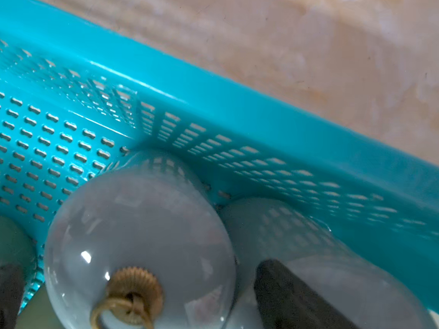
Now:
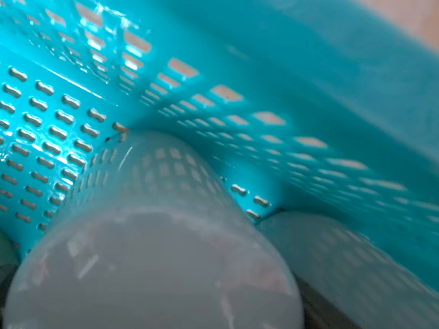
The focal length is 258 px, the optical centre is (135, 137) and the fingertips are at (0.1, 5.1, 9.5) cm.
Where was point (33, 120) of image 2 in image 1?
[45, 141]
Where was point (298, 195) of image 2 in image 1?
[255, 186]
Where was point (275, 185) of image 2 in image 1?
[238, 181]
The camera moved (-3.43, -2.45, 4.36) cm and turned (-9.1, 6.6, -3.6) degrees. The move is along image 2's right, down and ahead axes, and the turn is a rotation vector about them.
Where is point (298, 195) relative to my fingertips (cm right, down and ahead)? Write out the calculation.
Same point in image 1: (255, 186)
Lens distortion: small
Without the rotation = (255, 186) rotated by (9.1, -6.6, 3.6) degrees = (217, 149)
Shift in x = 217 - 298 = -81 px
Pixels from centre = 217 - 135 = 82 px
Depth = (focal length × move right - pixels from centre × move ahead) / shift = (258 × (-3.43) - 82 × 4.36) / (-81) = (-884.94 - 357.52) / (-81) = -1242.46 / (-81) = 15.3 cm
Right of the camera ≈ 9.7 cm
Down from the camera ≈ 3.2 cm
From the fingertips = (right, down, depth) - fingertips = (9.7, 3.2, 15.3) - (0.1, 5.1, 9.5) = (9.6, -1.9, 5.8) cm
Between the fingers? no
